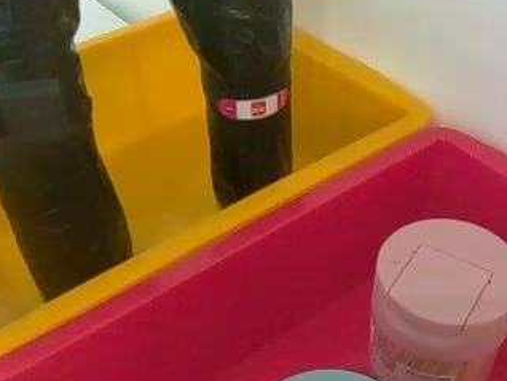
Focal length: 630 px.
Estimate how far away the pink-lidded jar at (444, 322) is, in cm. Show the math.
Real size ≈ 4.6 cm
Endpoints: (373, 288), (498, 348)
Apparent size = sqrt((498 - 373)^2 + (348 - 288)^2) = 139 px
Distance from the camera = focal length * real size / apparent size = 630 * 4.6 / 139 = 20.8 cm
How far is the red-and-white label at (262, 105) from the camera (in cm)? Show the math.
Real size ≈ 3.2 cm
Endpoints: (219, 112), (287, 102)
Apparent size = sqrt((287 - 219)^2 + (112 - 102)^2) = 69 px
Distance from the camera = focal length * real size / apparent size = 630 * 3.2 / 69 = 29.2 cm
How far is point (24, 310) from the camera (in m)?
0.313
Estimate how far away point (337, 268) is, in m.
0.287
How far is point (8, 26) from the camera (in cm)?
19.4
